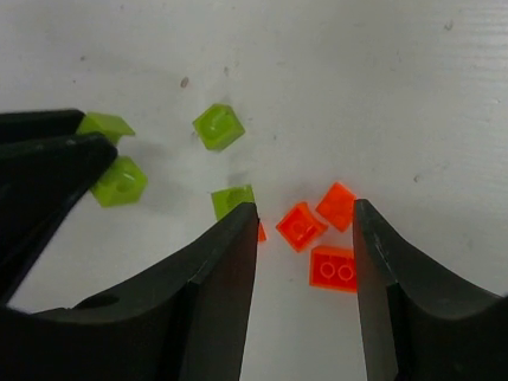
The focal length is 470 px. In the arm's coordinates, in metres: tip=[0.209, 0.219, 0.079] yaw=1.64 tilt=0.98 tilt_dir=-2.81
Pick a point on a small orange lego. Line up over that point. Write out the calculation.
Small orange lego: at (335, 208)
Spot straight below the gripper: (358, 201)
Offset right in the image ≈ -0.009 m
Offset up in the image ≈ -0.002 m
Image right, in the arm's axes = (cos(yaw), sin(yaw)) = (cos(1.64), sin(1.64)) = (-0.069, 0.998)
Image up, in the arm's axes = (-sin(yaw), cos(yaw)) = (-0.998, -0.069)
Move = offset right × image right + offset up × image up = -0.009 × (-0.069, 0.998) + (-0.002) × (-0.998, -0.069) = (0.003, -0.009) m
Target = tip + move = (0.209, 0.219) + (0.003, -0.009) = (0.212, 0.210) m
Distance to move = √(0.003² + (-0.009)²) = 0.009 m
Lined up to begin with (within 0.02 m)? 0.009 < 0.02, so yes
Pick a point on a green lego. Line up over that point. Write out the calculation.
Green lego: at (219, 128)
Spot straight below the gripper: (358, 201)
Offset right in the image ≈ -0.062 m
Offset up in the image ≈ 0.033 m
Image right, in the arm's axes = (cos(yaw), sin(yaw)) = (cos(1.64), sin(1.64)) = (-0.069, 0.998)
Image up, in the arm's axes = (-sin(yaw), cos(yaw)) = (-0.998, -0.069)
Move = offset right × image right + offset up × image up = -0.062 × (-0.069, 0.998) + 0.033 × (-0.998, -0.069) = (-0.029, -0.064) m
Target = tip + move = (0.209, 0.219) + (-0.029, -0.064) = (0.180, 0.155) m
Distance to move = √((-0.029)² + (-0.064)²) = 0.070 m
Lined up to begin with (within 0.02 m)? 0.070 ≥ 0.02, so no
